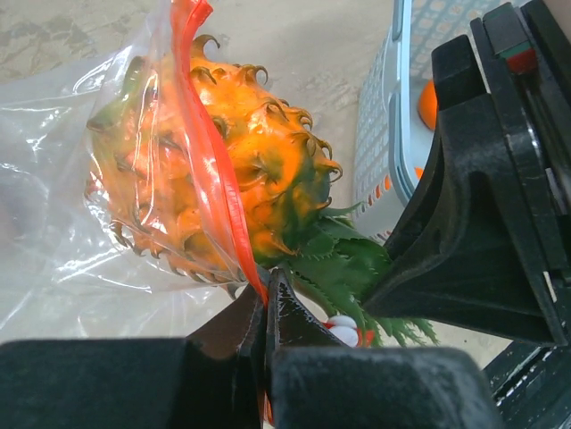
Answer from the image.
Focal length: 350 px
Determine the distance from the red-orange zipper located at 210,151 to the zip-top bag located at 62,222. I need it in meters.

My estimate is 0.324 meters.

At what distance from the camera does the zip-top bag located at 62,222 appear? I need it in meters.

It's roughly 0.361 meters from the lens.

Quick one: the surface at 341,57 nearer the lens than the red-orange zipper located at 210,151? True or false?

false

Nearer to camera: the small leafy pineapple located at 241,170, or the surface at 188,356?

The surface at 188,356 is closer to the camera.

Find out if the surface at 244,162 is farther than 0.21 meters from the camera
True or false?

false

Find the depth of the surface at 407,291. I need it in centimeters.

13.3 centimeters.

